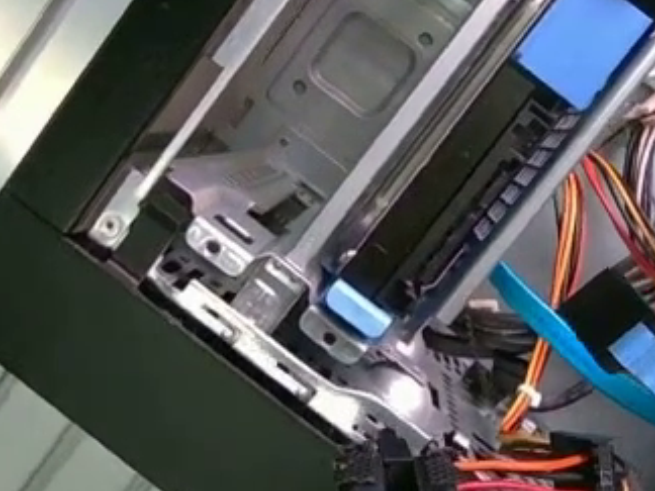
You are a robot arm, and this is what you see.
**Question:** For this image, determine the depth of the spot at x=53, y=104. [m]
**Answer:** 0.353 m.

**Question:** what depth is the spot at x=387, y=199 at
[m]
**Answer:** 0.200 m.

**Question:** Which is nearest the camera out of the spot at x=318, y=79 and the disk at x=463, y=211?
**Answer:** The disk at x=463, y=211.

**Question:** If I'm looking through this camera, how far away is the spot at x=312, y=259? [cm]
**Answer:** 19.9 cm.

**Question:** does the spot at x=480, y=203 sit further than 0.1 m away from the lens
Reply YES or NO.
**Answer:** YES.

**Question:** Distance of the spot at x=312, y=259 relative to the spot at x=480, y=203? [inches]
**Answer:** 1.7 in.

